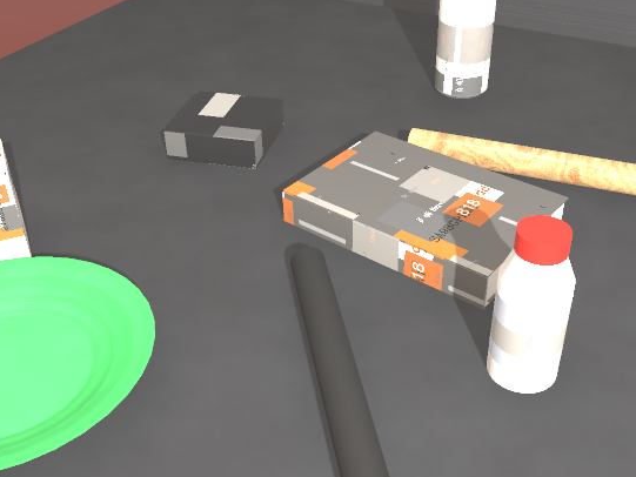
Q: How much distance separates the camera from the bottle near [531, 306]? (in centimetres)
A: about 44.8 cm
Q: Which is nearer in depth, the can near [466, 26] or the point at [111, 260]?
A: the point at [111, 260]
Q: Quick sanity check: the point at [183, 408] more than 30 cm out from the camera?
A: yes
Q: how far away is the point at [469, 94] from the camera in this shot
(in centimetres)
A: about 80.8 cm
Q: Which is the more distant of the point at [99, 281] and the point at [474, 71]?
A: the point at [474, 71]
